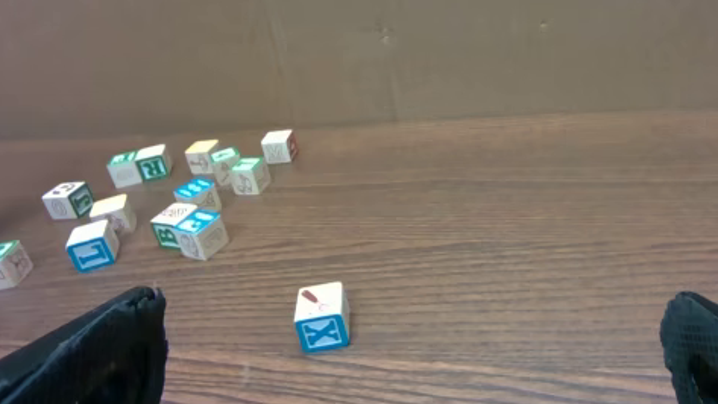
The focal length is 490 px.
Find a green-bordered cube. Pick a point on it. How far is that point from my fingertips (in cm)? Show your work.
Where the fingertips would meet: at (427, 315), depth ≈ 9.5 cm
Green-bordered cube: at (248, 173), depth ≈ 51.7 cm
Ahead = object depth − fingertip depth = 51.7 − 9.5 = 42.2 cm
Right of the fingertips ≈ -18.9 cm
Down from the fingertips ≈ 0.6 cm
Straight-line distance = √(ahead² + right² + down²) = √(42.2² + (-18.9)² + 0.6²) = 46.2 cm
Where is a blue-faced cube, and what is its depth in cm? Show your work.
Pixel: (93, 240)
Opposite edges: (86, 225), (99, 268)
Size in pixels = √((99 − 86)² + (268 − 225)²) = 45 px
Real size ≈ 4.0 cm
Depth = focal length × real size ÷ size in pixels = 490 × 4.0 ÷ 45 = 43.6 cm
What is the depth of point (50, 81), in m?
0.752
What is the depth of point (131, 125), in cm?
75.5
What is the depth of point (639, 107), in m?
0.597
